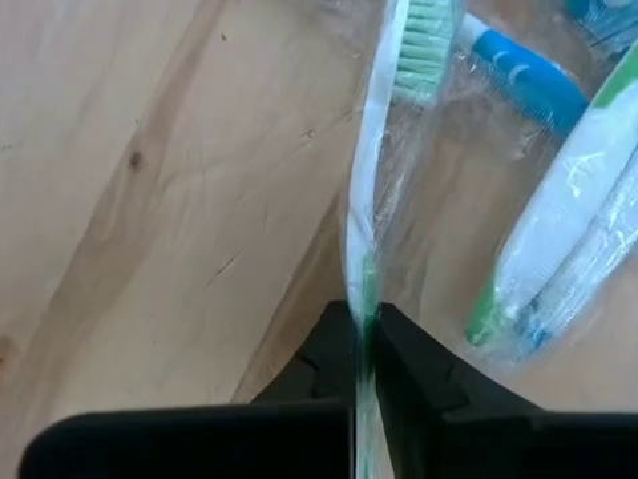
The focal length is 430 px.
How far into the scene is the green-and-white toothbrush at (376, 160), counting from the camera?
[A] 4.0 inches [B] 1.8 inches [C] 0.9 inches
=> [A] 4.0 inches
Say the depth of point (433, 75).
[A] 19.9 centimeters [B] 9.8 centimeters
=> [B] 9.8 centimeters
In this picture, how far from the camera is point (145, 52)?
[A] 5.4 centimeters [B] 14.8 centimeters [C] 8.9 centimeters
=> [C] 8.9 centimeters
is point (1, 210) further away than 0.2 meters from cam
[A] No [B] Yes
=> [A] No
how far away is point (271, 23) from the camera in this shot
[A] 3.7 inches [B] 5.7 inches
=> [A] 3.7 inches
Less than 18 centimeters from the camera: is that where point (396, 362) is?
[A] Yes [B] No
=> [A] Yes
